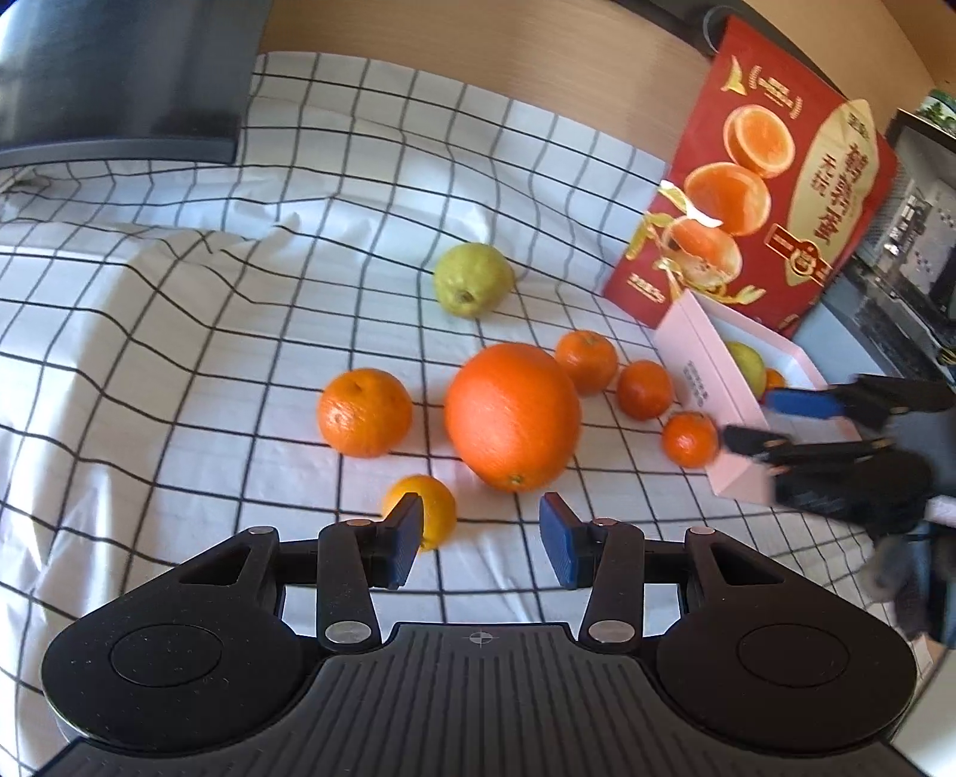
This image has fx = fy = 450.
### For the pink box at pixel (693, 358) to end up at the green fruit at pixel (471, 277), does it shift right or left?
left

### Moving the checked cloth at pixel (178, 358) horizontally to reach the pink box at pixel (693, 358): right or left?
right

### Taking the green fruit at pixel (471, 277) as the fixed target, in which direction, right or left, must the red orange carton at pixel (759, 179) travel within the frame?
left

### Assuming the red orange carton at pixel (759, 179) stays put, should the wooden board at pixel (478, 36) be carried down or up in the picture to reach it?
down

